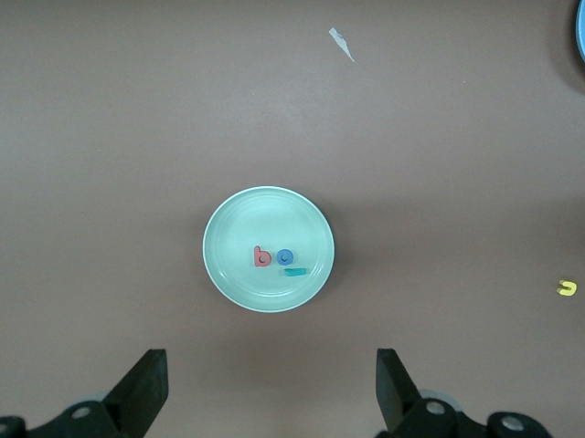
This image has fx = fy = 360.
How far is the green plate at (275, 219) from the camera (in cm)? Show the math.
True span ≈ 19.7 cm
Edges: (203, 249), (334, 249)
Span in the image = 334 − 203 = 131 px
Distance from the camera = focal length × true span ÷ span in the image = 360 × 19.7 ÷ 131 = 54.1 cm
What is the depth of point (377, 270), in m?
0.565
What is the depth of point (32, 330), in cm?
59.2
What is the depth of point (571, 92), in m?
0.507
